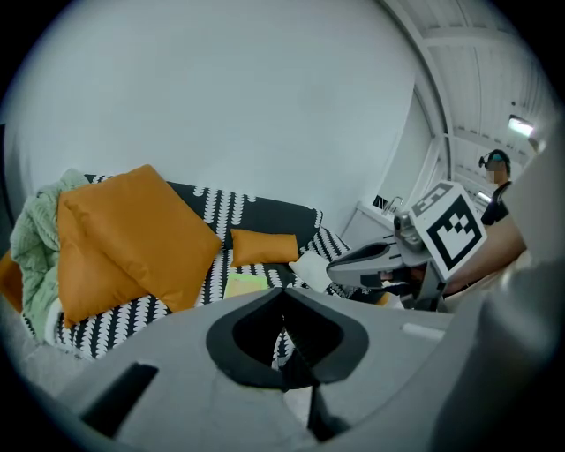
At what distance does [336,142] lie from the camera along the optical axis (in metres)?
0.74

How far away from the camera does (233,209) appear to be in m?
0.66

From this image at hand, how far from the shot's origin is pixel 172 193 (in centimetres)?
46.5

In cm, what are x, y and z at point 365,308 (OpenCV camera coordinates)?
(4.9, 5.0, 6.6)

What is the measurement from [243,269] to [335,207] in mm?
810

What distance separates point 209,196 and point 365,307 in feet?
2.32

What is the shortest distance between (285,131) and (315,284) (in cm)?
79.3

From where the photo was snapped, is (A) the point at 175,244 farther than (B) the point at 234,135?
No

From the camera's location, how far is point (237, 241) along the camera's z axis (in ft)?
2.12

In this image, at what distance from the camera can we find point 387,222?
0.92 meters

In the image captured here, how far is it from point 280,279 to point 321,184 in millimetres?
651

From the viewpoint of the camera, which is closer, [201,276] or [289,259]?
[201,276]

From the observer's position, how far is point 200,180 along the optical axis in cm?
58.0

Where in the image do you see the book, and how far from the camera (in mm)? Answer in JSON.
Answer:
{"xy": [247, 285], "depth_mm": 499}

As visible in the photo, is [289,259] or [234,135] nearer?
[234,135]

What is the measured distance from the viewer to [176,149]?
0.46 m

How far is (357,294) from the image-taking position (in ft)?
1.85

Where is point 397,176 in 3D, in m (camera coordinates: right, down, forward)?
(1.398, -0.619, 1.303)
